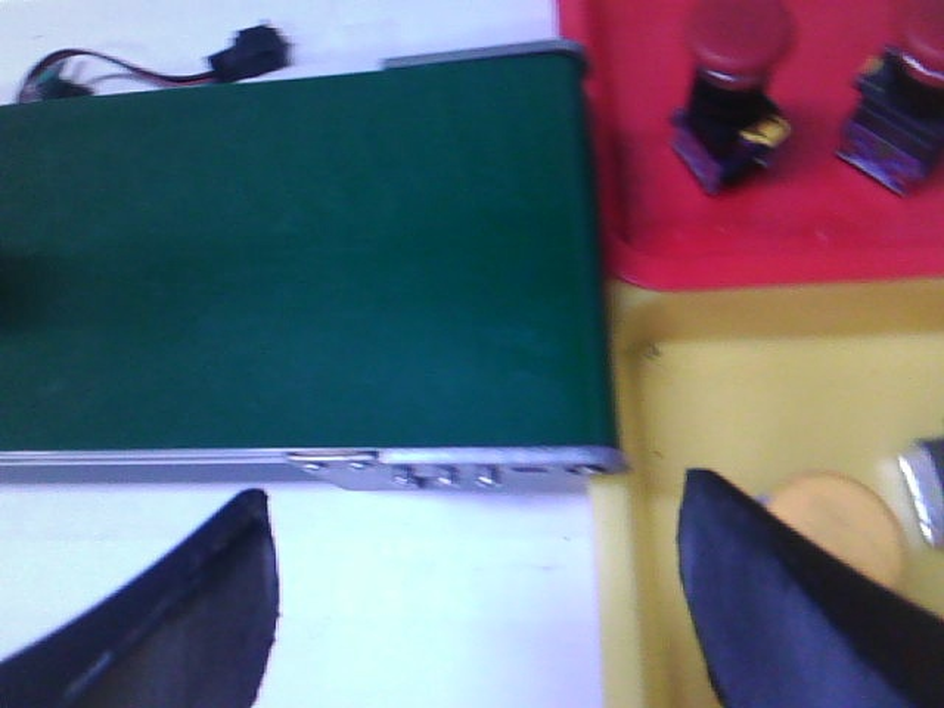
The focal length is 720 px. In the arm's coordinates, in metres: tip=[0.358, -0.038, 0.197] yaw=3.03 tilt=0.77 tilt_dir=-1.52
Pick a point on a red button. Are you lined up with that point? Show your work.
Red button: pixel (739, 37)
Spot straight below the gripper: (557, 598)
Offset right in the image ~ 0.080 m
Offset up in the image ~ 0.180 m
Image right, in the arm's axes = (cos(yaw), sin(yaw)) = (cos(3.03), sin(3.03)) = (-0.994, 0.111)
Image up, in the arm's axes = (-sin(yaw), cos(yaw)) = (-0.111, -0.994)
Move = offset right * image right + offset up * image up = 0.080 * (-0.994, 0.111) + 0.180 * (-0.111, -0.994) = (-0.100, -0.170) m
Goal = tip + move = (0.358, -0.038) + (-0.100, -0.170) = (0.258, -0.208) m
Length of the move = sqrt((-0.100)**2 + (-0.170)**2) = 0.197 m
Lined up (within 0.02 m)? 0.197 >= 0.02, so no
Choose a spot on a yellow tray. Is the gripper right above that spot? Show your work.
Yellow tray: pixel (761, 387)
Spot straight below the gripper: (557, 598)
Offset right in the image ~ 0.087 m
Offset up in the image ~ 0.077 m
Image right, in the arm's axes = (cos(yaw), sin(yaw)) = (cos(3.03), sin(3.03)) = (-0.994, 0.111)
Image up, in the arm's axes = (-sin(yaw), cos(yaw)) = (-0.111, -0.994)
Move = offset right * image right + offset up * image up = 0.087 * (-0.994, 0.111) + 0.077 * (-0.111, -0.994) = (-0.095, -0.067) m
Goal = tip + move = (0.358, -0.038) + (-0.095, -0.067) = (0.263, -0.105) m
Length of the move = sqrt((-0.095)**2 + (-0.067)**2) = 0.116 m
Lined up (within 0.02 m)? 0.116 >= 0.02, so no
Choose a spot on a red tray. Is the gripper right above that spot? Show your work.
Red tray: pixel (811, 221)
Spot straight below the gripper: (557, 598)
Offset right in the image ~ 0.116 m
Offset up in the image ~ 0.147 m
Image right, in the arm's axes = (cos(yaw), sin(yaw)) = (cos(3.03), sin(3.03)) = (-0.994, 0.111)
Image up, in the arm's axes = (-sin(yaw), cos(yaw)) = (-0.111, -0.994)
Move = offset right * image right + offset up * image up = 0.116 * (-0.994, 0.111) + 0.147 * (-0.111, -0.994) = (-0.132, -0.133) m
Goal = tip + move = (0.358, -0.038) + (-0.132, -0.133) = (0.226, -0.171) m
Length of the move = sqrt((-0.132)**2 + (-0.133)**2) = 0.187 m
Lined up (within 0.02 m)? 0.187 >= 0.02, so no
